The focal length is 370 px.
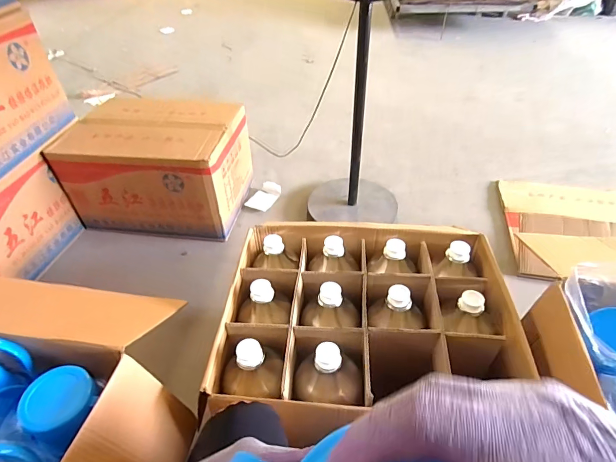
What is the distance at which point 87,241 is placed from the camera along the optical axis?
1468mm

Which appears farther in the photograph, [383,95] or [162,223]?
[383,95]

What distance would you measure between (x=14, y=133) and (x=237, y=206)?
752mm

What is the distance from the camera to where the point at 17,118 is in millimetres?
1187

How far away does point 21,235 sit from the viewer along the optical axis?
1.252 meters

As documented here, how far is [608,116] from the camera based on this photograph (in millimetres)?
1955

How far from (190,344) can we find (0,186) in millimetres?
751

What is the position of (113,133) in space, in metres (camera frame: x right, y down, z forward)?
(-0.727, -0.364, 1.414)

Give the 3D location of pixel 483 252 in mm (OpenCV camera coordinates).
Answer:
(417, 50, 888)

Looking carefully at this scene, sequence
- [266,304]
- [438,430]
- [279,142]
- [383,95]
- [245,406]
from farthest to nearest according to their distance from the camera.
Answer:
[383,95], [279,142], [266,304], [245,406], [438,430]

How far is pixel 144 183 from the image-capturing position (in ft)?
4.388

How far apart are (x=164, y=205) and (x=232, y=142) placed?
342 mm

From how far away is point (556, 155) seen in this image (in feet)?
5.890

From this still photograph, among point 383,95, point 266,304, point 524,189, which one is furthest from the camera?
point 383,95

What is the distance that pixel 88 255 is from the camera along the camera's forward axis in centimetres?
144.1

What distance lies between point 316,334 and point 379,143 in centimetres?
138.4

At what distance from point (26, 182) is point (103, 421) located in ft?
3.313

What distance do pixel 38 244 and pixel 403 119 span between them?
1.862 metres

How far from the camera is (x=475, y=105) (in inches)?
91.54

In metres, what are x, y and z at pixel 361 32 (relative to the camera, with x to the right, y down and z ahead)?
(0.159, -0.589, 1.109)

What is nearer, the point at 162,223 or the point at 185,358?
the point at 185,358

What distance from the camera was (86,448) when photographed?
529mm

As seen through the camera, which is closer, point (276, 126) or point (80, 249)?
point (80, 249)
